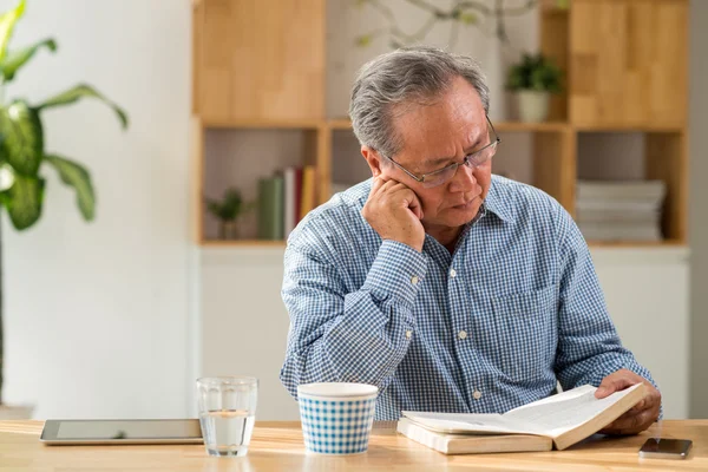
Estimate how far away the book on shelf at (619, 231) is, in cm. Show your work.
Opposite edges: (581, 231), (661, 233)
Real span across the view ≈ 30.2 cm
Span in pixels = √((661 - 581)² + (233 - 231)²) = 80 px
Focal length ≈ 1780 px
Depth = focal length · real span / span in pixels = 1780 · 30.2 / 80 = 672.0 cm
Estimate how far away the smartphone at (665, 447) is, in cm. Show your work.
Opposite edges: (640, 447), (691, 449)
Real span across the view ≈ 7.1 cm
Span in pixels = √((691 - 640)² + (449 - 447)²) = 51 px
Depth = focal length · real span / span in pixels = 1780 · 7.1 / 51 = 247.8 cm
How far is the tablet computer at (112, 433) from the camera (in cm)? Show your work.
Opposite edges: (41, 432), (201, 431)
Real span across the view ≈ 23.3 cm
Span in pixels = √((201 - 41)² + (432 - 431)²) = 160 px
Depth = focal length · real span / span in pixels = 1780 · 23.3 / 160 = 259.2 cm
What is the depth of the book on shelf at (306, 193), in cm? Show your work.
Opposite edges: (307, 165), (304, 217)
Real span across the view ≈ 18.8 cm
Span in pixels = √((307 - 304)² + (217 - 165)²) = 52 px
Depth = focal length · real span / span in pixels = 1780 · 18.8 / 52 = 643.5 cm
